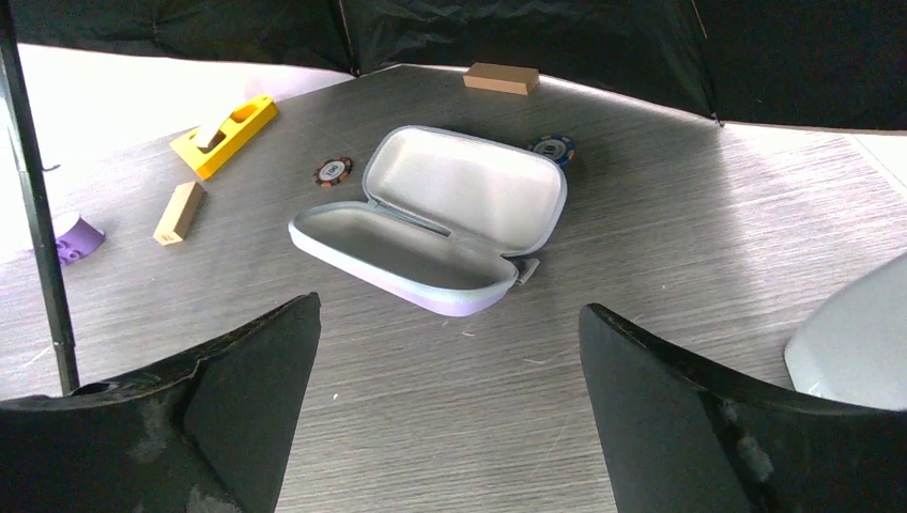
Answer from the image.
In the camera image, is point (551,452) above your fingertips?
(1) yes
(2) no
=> (2)
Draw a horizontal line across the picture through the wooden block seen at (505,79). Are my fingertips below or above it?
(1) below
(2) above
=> (1)
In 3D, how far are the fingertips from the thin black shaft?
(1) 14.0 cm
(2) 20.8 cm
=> (2)
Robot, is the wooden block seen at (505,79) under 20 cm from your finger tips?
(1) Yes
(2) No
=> (2)
